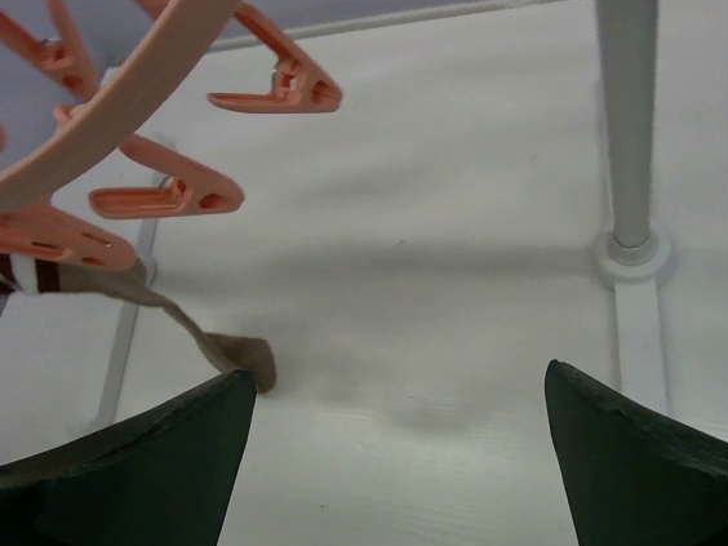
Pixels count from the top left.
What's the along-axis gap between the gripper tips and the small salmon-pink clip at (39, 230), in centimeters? Still 9.2 cm.
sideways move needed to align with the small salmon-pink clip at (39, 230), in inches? From here, 6.4 in to the left.
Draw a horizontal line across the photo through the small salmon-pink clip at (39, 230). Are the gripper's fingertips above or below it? The gripper's fingertips appear below the small salmon-pink clip at (39, 230) in the photo.
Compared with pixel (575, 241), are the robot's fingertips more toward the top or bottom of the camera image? The robot's fingertips are closer to the bottom edge than pixel (575, 241).
